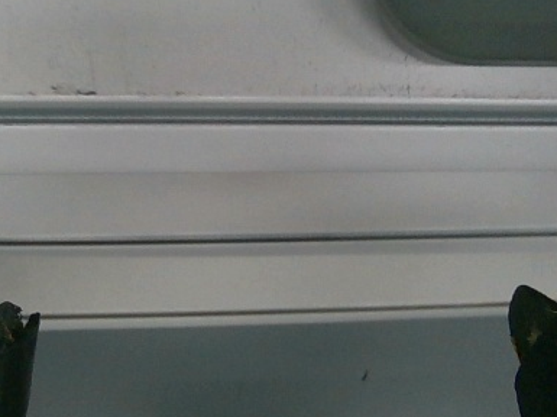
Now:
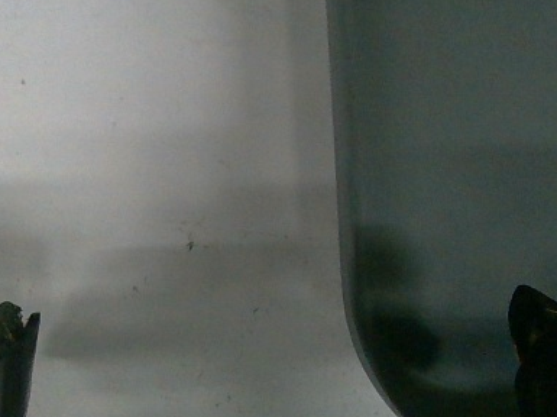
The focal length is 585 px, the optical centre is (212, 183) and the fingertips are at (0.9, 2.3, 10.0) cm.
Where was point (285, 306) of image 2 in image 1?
[337, 20]
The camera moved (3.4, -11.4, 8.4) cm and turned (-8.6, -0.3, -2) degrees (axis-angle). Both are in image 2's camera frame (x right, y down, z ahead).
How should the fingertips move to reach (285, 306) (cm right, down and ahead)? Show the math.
In image 1: (337, 20)
Lens distortion: small
Without the rotation = (337, 20) rotated by (8.6, 0.3, 2) degrees = (355, -75)
Parallax in y = -75 - 306 = -381 px
Pixels from centre = -75 - 183 = -258 px
Depth = (focal length · move down - pixels from centre · move ahead) / parallax = (585 · (-11.4) - (-258) · 8.4) / (-381) = (-6669 - (-2167.2)) / (-381) = -4501.8 / (-381) = 11.8 cm
Right of the camera = (x - centre x) · depth / focal length = (285 - 212) · 11.8 / 585 = 1.5 cm
Down from the camera = (y - centre y) · depth / focal length = (306 - 183) · 11.8 / 585 = 2.5 cm
From the fingertips = (right, down, depth) - fingertips = (1.5, 2.5, 11.8) - (0.9, 2.3, 10.0) = (0.6, 0.2, 1.8) cm
Between the fingers? maybe
